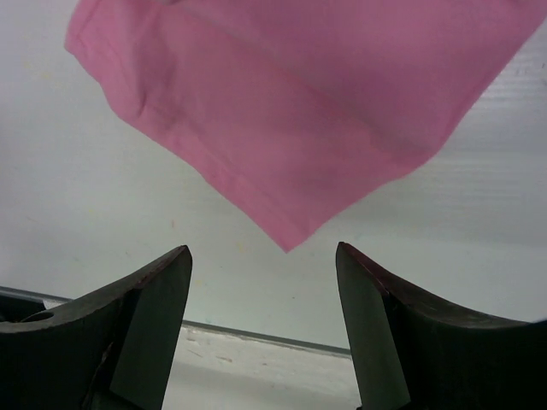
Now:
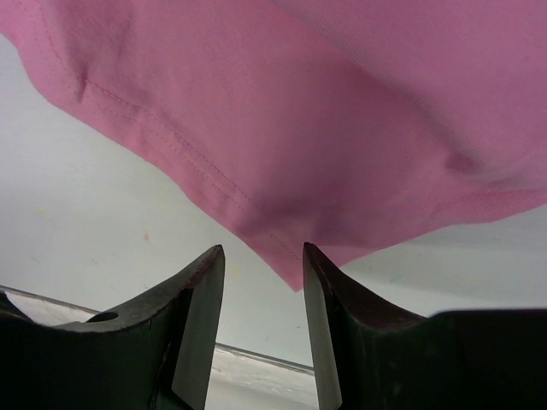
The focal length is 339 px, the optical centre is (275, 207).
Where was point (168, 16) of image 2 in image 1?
[198, 61]
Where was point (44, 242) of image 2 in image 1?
[90, 239]
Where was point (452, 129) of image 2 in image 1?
[366, 117]
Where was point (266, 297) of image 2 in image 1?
[265, 269]
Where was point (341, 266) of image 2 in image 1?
[317, 230]
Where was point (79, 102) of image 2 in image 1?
[138, 116]
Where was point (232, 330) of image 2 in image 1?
[240, 309]
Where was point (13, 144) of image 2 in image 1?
[83, 154]
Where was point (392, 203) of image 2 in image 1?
[342, 172]
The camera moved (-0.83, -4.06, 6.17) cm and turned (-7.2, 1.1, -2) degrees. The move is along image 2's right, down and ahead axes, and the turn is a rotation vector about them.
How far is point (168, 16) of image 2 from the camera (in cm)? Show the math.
In image 1: (198, 61)
Lens distortion: small
Without the rotation = (198, 61) rotated by (7.2, -1.1, 2) degrees = (192, 3)
Disparity in x = 192 - 168 = 24 px
Pixels from centre = 192 - 275 = -83 px
Depth = (focal length × move right - pixels from centre × move ahead) / disparity = (339 × (-0.83) - (-83) × 6.17) / 24 = (-281.37 - (-512.11)) / 24 = 230.74 / 24 = 9.6 cm
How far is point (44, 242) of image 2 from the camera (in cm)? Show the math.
In image 1: (90, 239)
Lens distortion: small
Without the rotation = (90, 239) rotated by (7.2, -1.1, 2) degrees = (82, 190)
Disparity in y = 190 - 242 = -52 px
Pixels from centre = 190 - 207 = -17 px
Depth = (focal length × move down - pixels from centre × move ahead) / disparity = (339 × (-4.06) - (-17) × 6.17) / (-52) = (-1376.34 - (-104.89)) / (-52) = -1271.45 / (-52) = 24.5 cm
